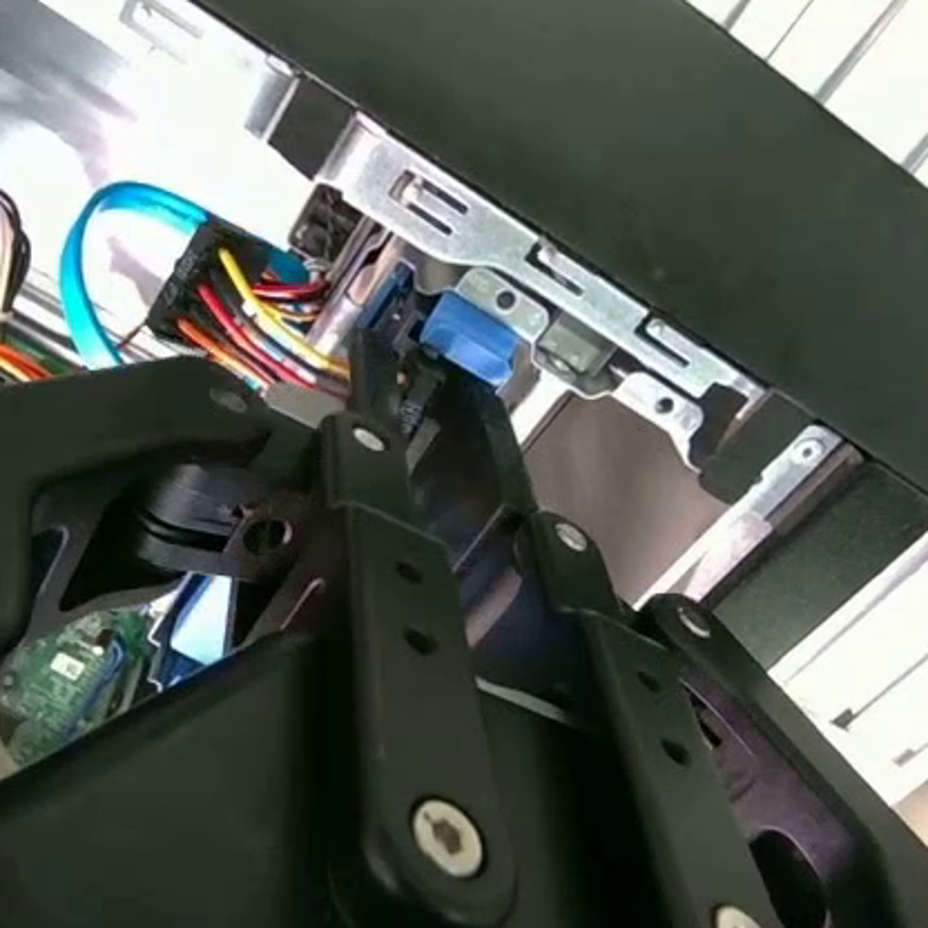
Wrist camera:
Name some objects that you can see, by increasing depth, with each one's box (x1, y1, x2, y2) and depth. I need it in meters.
1. silver metal bracket: [319, 116, 763, 402], 0.137 m
2. silver metal bracket: [634, 424, 857, 607], 0.152 m
3. silver metal bracket: [451, 268, 551, 344], 0.152 m
4. silver metal bracket: [611, 370, 705, 464], 0.159 m
5. green circuit board: [0, 611, 147, 765], 0.397 m

